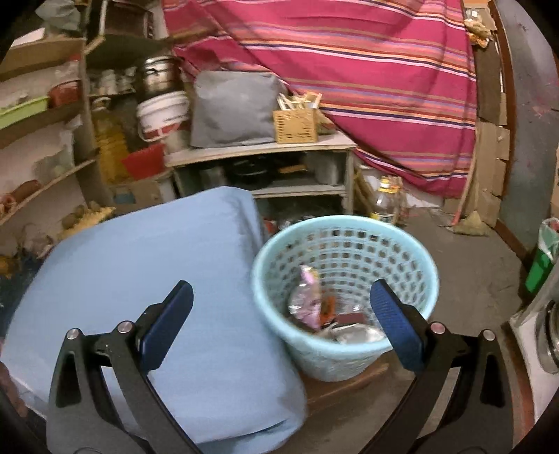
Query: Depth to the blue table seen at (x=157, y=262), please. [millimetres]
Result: 348 millimetres.
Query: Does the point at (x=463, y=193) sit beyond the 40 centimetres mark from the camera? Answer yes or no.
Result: Yes.
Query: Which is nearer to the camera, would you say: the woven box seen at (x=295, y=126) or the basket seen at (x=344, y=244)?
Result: The basket.
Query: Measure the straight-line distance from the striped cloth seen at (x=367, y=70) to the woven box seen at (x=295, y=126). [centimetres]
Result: 57.3 centimetres.
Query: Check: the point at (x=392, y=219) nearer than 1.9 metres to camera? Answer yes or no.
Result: Yes.
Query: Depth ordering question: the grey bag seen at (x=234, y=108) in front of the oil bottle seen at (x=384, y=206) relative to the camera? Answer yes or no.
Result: Yes.
